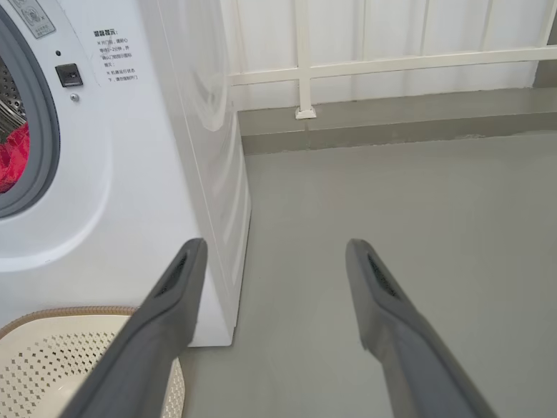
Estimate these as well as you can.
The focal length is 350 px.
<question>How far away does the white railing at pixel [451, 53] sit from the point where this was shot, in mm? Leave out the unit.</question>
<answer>1254</answer>
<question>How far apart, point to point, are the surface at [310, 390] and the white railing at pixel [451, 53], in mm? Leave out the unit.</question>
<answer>1222</answer>
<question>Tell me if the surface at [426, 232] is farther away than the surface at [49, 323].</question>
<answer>yes</answer>
